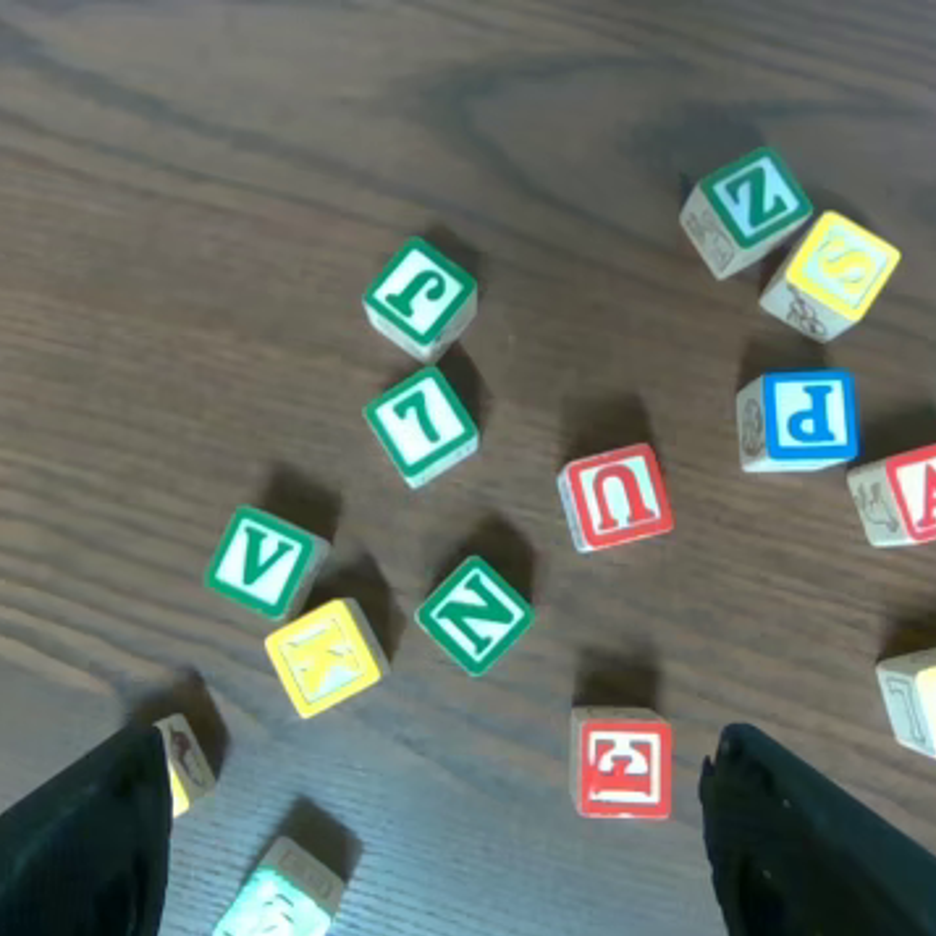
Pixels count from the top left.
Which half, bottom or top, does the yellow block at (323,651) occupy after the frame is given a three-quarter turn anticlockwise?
Top.
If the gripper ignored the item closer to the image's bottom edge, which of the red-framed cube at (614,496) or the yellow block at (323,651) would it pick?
The red-framed cube.
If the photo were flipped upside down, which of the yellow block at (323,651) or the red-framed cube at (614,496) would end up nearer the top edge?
The yellow block.
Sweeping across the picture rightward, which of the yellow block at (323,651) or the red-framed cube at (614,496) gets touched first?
The yellow block.
